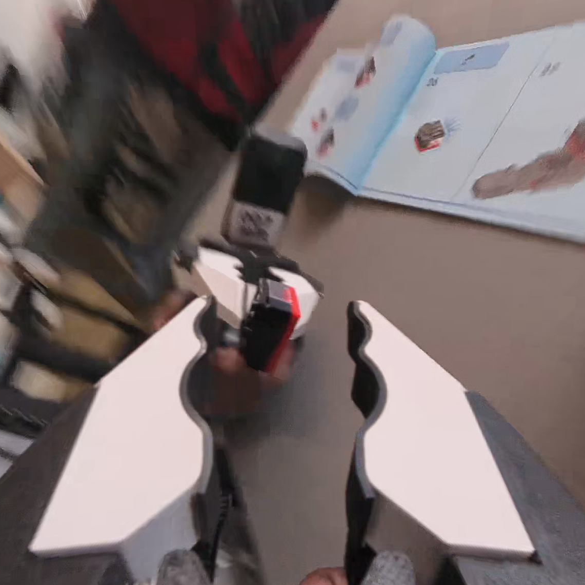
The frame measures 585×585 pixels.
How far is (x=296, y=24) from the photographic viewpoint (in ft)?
3.72

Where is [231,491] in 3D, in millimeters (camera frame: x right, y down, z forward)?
(-51, 167, 326)

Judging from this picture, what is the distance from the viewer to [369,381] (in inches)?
3.97

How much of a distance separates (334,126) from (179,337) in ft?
1.00

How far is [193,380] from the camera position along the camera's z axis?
0.10 m

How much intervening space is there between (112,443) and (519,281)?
0.21 m

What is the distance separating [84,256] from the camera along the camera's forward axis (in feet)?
8.60

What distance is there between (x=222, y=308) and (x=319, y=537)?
6.30 inches

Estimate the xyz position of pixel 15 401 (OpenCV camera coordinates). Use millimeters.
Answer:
(-240, 96, 346)

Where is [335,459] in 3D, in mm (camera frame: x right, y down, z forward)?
(28, 109, 256)

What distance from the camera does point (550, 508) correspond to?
66 mm

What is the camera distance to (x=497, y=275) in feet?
0.76

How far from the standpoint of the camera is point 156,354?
102mm

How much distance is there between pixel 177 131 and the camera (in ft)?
8.36

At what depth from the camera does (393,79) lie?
341 millimetres
